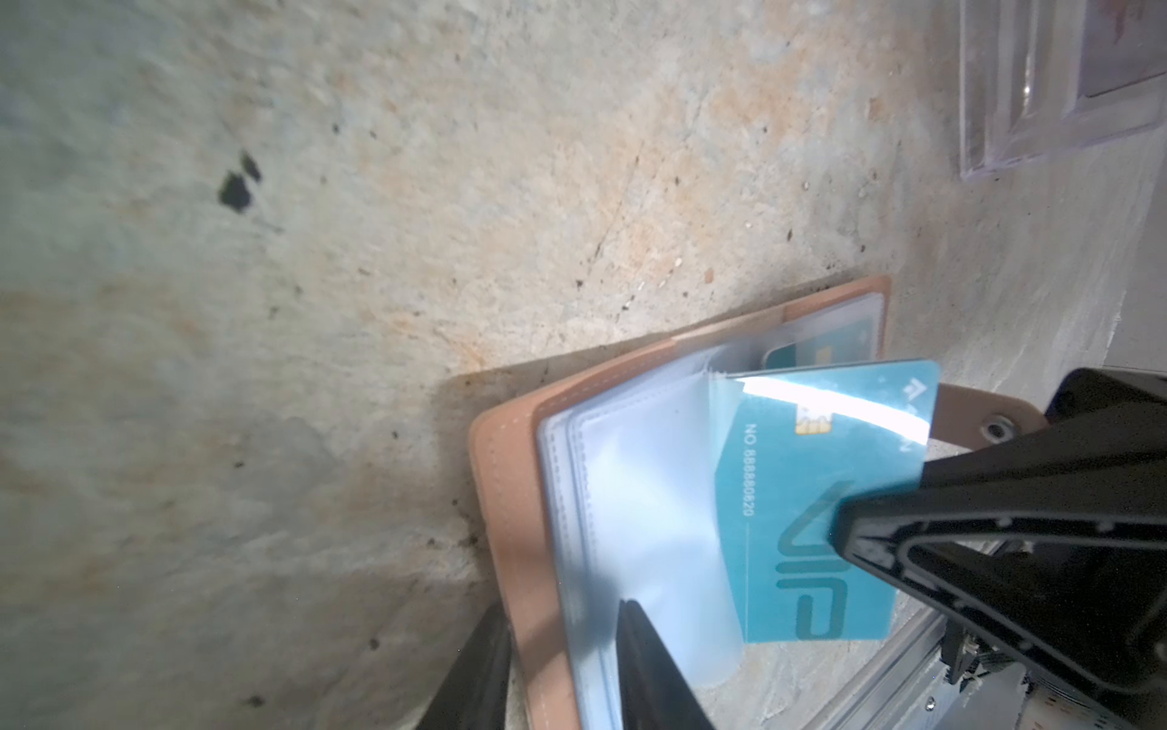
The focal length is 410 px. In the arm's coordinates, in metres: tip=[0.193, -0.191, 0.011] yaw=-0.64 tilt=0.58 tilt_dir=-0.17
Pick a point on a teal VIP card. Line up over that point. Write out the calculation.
Teal VIP card: pixel (815, 505)
Spot straight below the gripper: (552, 614)
Offset right in the picture ≈ 0.074 m
Offset up in the picture ≈ 0.014 m
Picture right, in the arm's axes = (cos(yaw), sin(yaw)) = (cos(-0.64), sin(-0.64)) = (0.802, -0.597)
Picture up, in the arm's axes = (-sin(yaw), cos(yaw)) = (0.597, 0.802)
Move = offset right × picture right + offset up × picture up = 0.074 × (0.802, -0.597) + 0.014 × (0.597, 0.802) = (0.068, -0.033) m
Target = tip + move = (0.193, -0.191) + (0.068, -0.033) = (0.261, -0.224) m
Length of the move = √(0.068² + (-0.033)²) = 0.076 m
Lined up already (within 0.02 m)? 0.076 ≥ 0.02, so no
